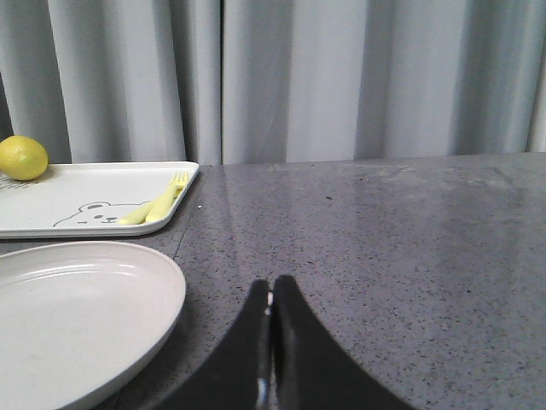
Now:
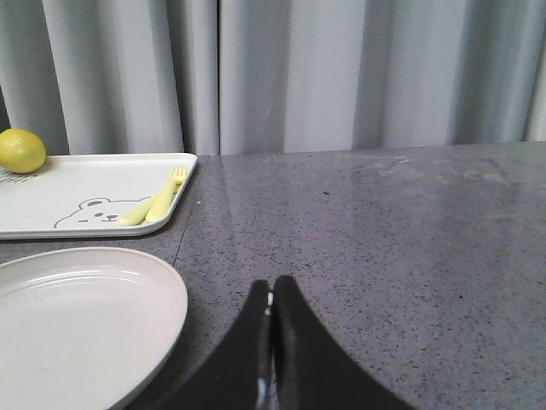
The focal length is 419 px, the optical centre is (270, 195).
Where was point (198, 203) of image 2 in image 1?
[199, 207]
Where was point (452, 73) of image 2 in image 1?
[453, 84]
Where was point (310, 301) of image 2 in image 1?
[312, 295]
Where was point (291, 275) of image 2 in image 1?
[292, 273]
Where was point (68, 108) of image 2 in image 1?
[72, 117]
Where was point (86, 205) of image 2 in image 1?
[86, 208]
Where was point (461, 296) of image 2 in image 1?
[469, 291]
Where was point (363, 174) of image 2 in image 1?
[365, 181]
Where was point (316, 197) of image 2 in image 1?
[318, 201]
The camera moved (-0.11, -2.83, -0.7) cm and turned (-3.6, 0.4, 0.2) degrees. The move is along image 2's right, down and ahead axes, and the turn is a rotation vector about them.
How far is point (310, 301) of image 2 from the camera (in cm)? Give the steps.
Match in image 1: (312, 295)
Lens distortion: small
Corrected for the turn = (312, 295) rotated by (3.6, -0.4, -0.2) degrees = (309, 267)
Parallax in y = 267 - 301 = -34 px
Pixels from centre = 267 - 195 = 72 px
Depth = (focal length * move down - pixels from centre * move ahead) / parallax = (419 * (-2.83) - 72 * (-0.7)) / (-34) = (-1185.77 - (-50.4)) / (-34) = -1135.37 / (-34) = 33.4 cm
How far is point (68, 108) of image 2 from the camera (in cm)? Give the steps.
Match in image 1: (72, 117)
Lens distortion: small
Corrected for the turn = (72, 117) rotated by (3.6, -0.4, -0.2) degrees = (65, 90)
Parallax in y = 90 - 108 = -18 px
Pixels from centre = 90 - 195 = -105 px
Depth = (focal length * move down - pixels from centre * move ahead) / parallax = (419 * (-2.83) - (-105) * (-0.7)) / (-18) = (-1185.77 - 73.5) / (-18) = -1259.27 / (-18) = 70.0 cm
